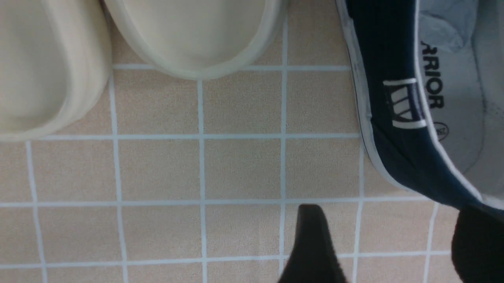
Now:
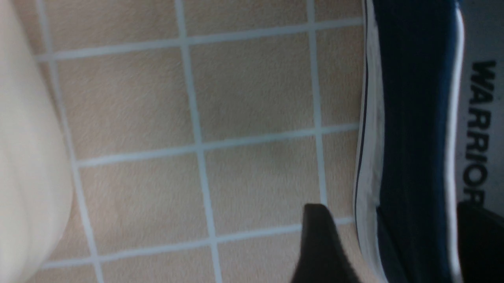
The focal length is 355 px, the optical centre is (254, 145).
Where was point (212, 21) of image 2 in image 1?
out of view
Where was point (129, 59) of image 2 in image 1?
out of view
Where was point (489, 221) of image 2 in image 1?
on the gripper
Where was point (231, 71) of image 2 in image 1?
out of view
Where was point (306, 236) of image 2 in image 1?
on the gripper
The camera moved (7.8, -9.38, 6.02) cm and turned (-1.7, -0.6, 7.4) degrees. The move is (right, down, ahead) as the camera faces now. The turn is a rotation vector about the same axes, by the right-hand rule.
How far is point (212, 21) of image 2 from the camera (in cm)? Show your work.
In image 1: out of view, so can't triangulate
Depth by eye ≈ 12.8 cm
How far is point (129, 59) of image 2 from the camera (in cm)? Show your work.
In image 1: out of view, so can't triangulate
Depth by eye ≈ 12.9 cm
